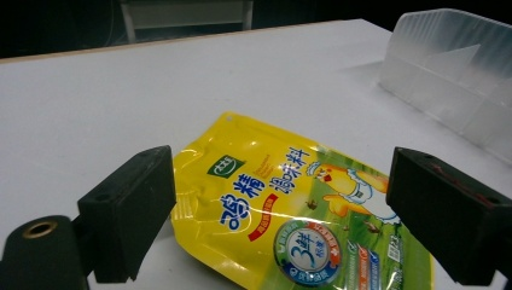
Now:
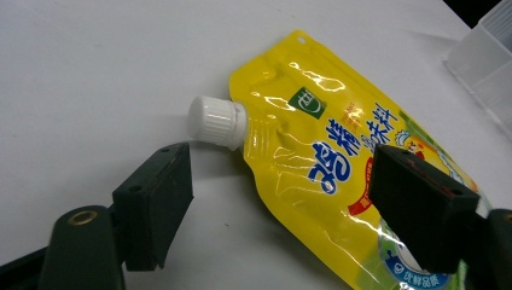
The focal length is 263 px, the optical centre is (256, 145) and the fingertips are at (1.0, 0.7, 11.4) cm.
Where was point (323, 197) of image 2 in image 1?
[229, 234]
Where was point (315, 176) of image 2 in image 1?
[225, 220]
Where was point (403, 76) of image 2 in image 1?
[333, 111]
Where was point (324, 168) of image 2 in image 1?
[230, 212]
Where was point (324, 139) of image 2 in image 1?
[230, 192]
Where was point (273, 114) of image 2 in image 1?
[195, 184]
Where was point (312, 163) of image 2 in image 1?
[221, 211]
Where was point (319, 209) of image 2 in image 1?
[228, 243]
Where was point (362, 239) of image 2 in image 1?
[262, 256]
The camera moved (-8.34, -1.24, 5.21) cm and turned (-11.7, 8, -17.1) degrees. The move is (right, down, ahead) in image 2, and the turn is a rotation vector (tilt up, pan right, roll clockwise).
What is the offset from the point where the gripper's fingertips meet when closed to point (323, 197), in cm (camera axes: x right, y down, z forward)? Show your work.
Match in image 1: (229, 234)
Lens distortion: small
Corrected for the turn = (229, 234) rotated by (11.7, -8, 17.1) degrees = (176, 163)
Disparity in x = 176 - 323 = -147 px
Pixels from centre = 176 - 256 = -80 px
Depth = (focal length * move right - pixels from centre * move ahead) / disparity = (263 * (-8.34) - (-80) * 5.21) / (-147) = (-2193.42 - (-416.8)) / (-147) = -1776.62 / (-147) = 12.1 cm
Right of the camera = (x - centre x) * depth / focal length = (323 - 256) * 12.1 / 263 = 3.1 cm
Down from the camera = (y - centre y) * depth / focal length = (197 - 145) * 12.1 / 263 = 2.4 cm
From the fingertips = (right, down, depth) - fingertips = (3.1, 2.4, 12.1) - (1.0, 0.7, 11.4) = (2.1, 1.7, 0.7) cm
Would closing now pinch that exact spot? maybe
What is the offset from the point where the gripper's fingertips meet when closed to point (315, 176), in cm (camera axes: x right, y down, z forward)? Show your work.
Match in image 1: (225, 220)
Lens distortion: small
Corrected for the turn = (225, 220) rotated by (11.7, -8, 17.1) degrees = (176, 149)
Disparity in x = 176 - 315 = -139 px
Pixels from centre = 176 - 256 = -80 px
Depth = (focal length * move right - pixels from centre * move ahead) / disparity = (263 * (-8.34) - (-80) * 5.21) / (-139) = (-2193.42 - (-416.8)) / (-139) = -1776.62 / (-139) = 12.8 cm
Right of the camera = (x - centre x) * depth / focal length = (315 - 256) * 12.8 / 263 = 2.9 cm
Down from the camera = (y - centre y) * depth / focal length = (176 - 145) * 12.8 / 263 = 1.5 cm
From the fingertips = (right, down, depth) - fingertips = (2.9, 1.5, 12.8) - (1.0, 0.7, 11.4) = (1.9, 0.8, 1.4) cm
Would closing now pinch that exact spot? maybe
